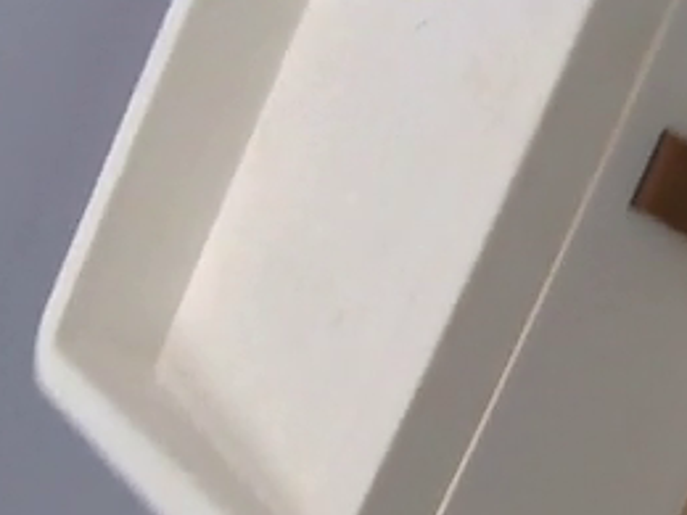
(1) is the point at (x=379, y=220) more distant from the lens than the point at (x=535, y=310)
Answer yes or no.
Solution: yes
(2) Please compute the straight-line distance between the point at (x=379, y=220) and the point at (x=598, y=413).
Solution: 81 mm
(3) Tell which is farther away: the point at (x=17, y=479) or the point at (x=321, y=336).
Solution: the point at (x=17, y=479)
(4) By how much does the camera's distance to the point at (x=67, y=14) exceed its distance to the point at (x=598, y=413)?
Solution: 148 mm
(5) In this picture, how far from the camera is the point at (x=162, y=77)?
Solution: 378 mm
